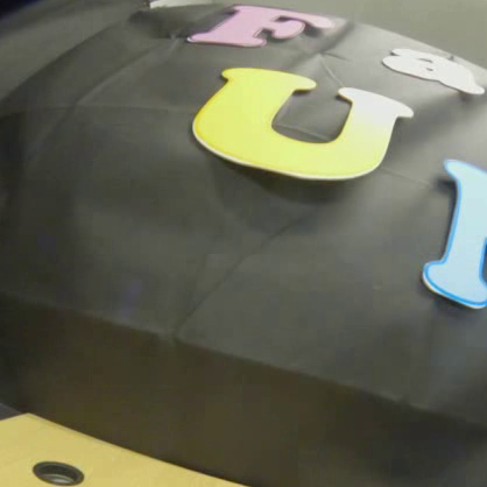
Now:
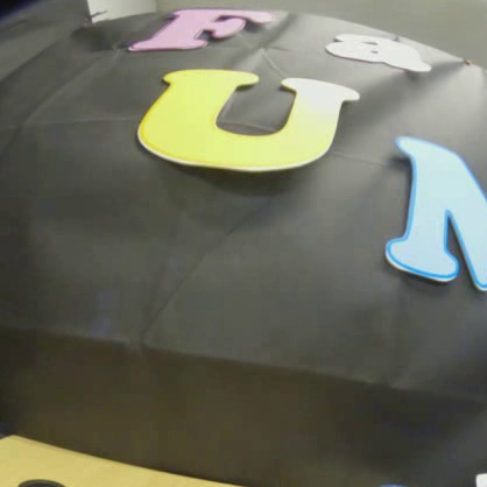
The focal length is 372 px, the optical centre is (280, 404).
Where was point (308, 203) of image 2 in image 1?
[353, 215]
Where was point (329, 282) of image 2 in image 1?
[365, 296]
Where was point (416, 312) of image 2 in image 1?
[445, 336]
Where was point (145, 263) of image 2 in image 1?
[186, 258]
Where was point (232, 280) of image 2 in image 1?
[271, 284]
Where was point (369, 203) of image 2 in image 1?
[412, 222]
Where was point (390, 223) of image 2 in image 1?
[430, 244]
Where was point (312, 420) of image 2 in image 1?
[332, 430]
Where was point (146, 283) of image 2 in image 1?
[185, 278]
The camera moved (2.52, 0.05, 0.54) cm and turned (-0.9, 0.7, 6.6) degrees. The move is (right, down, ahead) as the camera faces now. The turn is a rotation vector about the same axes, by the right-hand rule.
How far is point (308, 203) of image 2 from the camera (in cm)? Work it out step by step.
Match in image 1: (353, 215)
Lens distortion: too large to triangulate
Depth by eye ≈ 47.1 cm
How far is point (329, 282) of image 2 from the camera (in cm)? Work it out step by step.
Match in image 1: (365, 296)
Lens distortion: too large to triangulate
Depth by eye ≈ 48.9 cm
